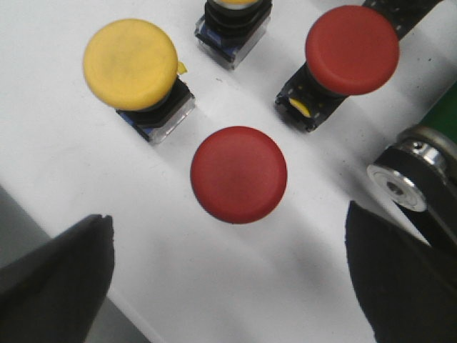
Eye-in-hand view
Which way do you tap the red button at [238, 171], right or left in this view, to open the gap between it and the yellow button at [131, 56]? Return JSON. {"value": "right"}
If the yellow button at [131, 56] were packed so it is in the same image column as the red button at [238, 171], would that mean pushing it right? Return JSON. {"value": "yes"}
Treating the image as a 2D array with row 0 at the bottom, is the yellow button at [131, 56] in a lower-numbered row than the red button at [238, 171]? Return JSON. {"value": "no"}
